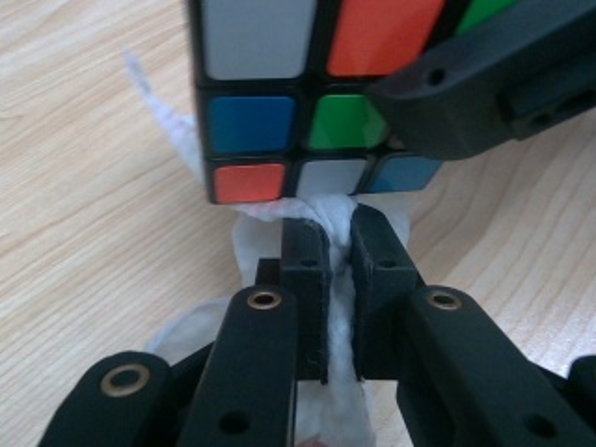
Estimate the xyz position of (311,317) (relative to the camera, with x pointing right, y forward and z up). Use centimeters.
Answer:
(0.3, 7.8, -1.8)

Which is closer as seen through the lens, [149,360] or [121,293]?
[149,360]

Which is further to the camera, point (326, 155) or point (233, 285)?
point (233, 285)

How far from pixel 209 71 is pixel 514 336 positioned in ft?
0.384

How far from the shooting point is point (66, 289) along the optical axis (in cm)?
13.2

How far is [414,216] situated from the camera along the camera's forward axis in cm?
14.7

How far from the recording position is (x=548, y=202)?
5.88 inches

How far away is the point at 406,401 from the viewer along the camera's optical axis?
74mm

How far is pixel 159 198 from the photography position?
0.151 meters

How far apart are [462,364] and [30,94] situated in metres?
0.207

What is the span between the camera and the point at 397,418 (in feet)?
0.367

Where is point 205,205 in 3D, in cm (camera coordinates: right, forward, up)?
(-3.4, 14.9, 0.7)

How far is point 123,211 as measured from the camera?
148 millimetres

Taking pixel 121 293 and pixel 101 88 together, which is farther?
pixel 101 88

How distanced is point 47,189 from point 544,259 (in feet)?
0.599

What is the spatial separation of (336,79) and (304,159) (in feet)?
0.070

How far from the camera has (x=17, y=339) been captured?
0.406 ft
